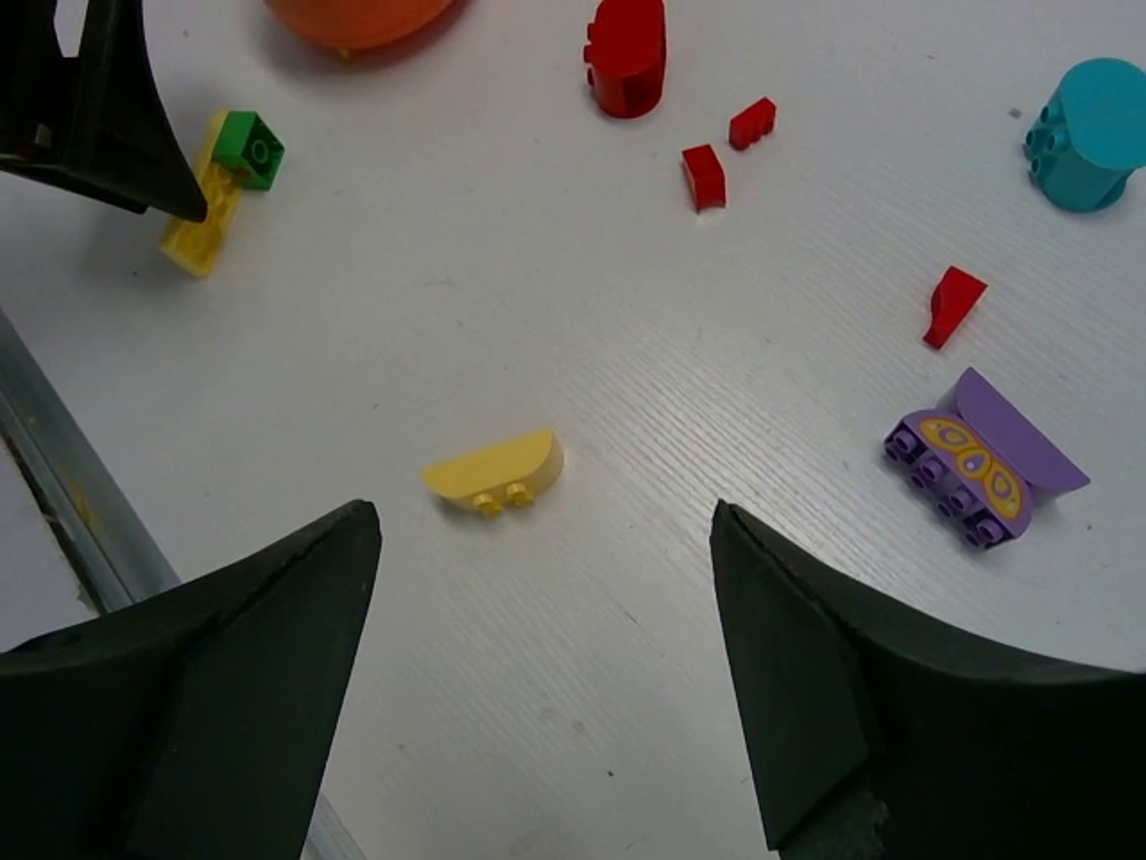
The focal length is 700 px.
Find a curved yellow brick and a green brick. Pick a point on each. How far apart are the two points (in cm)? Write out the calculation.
Curved yellow brick: at (514, 470), depth ≈ 31.5 cm
Green brick: at (248, 147), depth ≈ 41.1 cm
Difference in the image plane ≈ 25.0 cm
Depth difference = 41.1 − 31.5 = 9.6 cm
Distance = √(difference in the image plane² + depth difference²) = √(25.0² + 9.6²) = 26.8 cm
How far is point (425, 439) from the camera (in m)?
0.361
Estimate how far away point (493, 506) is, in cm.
32.7
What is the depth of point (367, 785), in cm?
31.4
